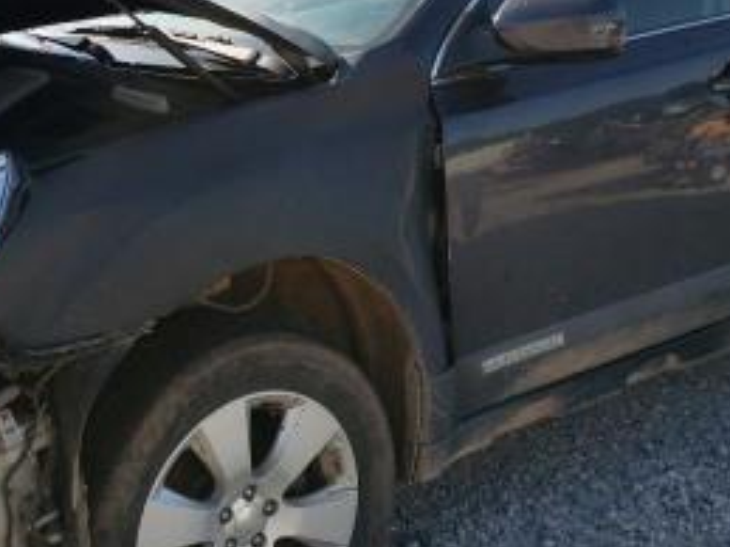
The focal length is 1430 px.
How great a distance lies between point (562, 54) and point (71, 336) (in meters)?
1.34

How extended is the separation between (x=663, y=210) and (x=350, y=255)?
3.60 ft

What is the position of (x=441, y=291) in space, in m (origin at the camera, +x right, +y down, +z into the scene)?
(0.18, 0.04, 3.33)

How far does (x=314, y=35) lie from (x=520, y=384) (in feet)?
3.28

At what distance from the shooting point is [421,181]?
10.7 ft

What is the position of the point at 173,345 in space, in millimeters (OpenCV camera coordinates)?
(-395, 148, 2933)

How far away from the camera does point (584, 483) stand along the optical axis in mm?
4245

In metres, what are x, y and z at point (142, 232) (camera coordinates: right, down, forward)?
(-0.43, -0.08, 2.75)

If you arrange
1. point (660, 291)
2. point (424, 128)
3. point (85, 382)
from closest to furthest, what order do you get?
point (85, 382) < point (424, 128) < point (660, 291)

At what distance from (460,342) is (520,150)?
1.57ft

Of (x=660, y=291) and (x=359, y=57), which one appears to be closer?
(x=359, y=57)

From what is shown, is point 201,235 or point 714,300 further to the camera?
point 714,300

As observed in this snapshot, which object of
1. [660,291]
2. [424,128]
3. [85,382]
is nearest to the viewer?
[85,382]

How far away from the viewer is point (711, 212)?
397 cm

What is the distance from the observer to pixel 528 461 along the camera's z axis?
440 centimetres

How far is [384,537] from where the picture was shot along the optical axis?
3.32m

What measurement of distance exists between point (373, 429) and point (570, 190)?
31.9 inches

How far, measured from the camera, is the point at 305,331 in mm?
3161

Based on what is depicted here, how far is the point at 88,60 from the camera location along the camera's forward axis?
334cm

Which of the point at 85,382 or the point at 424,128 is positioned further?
the point at 424,128

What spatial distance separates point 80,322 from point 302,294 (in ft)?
2.57

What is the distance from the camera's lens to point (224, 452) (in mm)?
2969

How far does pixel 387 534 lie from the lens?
3.33m
